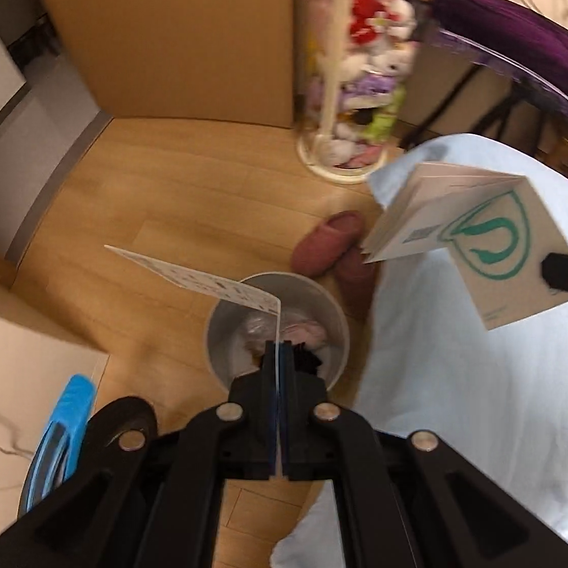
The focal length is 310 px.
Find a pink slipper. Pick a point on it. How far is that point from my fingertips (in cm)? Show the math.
Where the fingertips would meet: at (277, 354), depth ~ 13.1 cm
Pink slipper: at (340, 231), depth ~ 75.1 cm
Forward = object depth - fingertip depth = 75.1 - 13.1 = 62.0 cm
Right of the fingertips ~ 15.2 cm
Down from the fingertips ~ -13.9 cm
Straight-line distance = sqrt(forward**2 + right**2 + down**2) = sqrt(62.0**2 + 15.2**2 + (-13.9)**2) = 65.3 cm
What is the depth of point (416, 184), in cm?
11.0
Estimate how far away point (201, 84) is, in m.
0.879
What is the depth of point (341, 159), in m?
0.849
